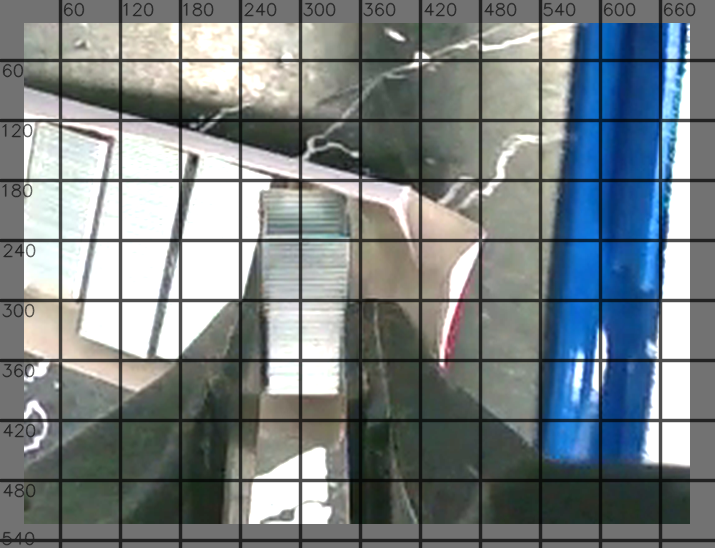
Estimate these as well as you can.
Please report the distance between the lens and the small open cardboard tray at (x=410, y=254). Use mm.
152

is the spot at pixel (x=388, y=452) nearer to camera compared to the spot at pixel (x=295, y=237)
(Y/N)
Y

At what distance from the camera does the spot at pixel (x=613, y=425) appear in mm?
155

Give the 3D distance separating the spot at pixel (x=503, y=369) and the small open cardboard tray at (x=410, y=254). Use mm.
33

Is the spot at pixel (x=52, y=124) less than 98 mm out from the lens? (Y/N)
N

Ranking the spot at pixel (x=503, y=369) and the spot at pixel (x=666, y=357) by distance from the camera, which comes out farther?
spot at pixel (x=503, y=369)

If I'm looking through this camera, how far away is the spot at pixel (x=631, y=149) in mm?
137

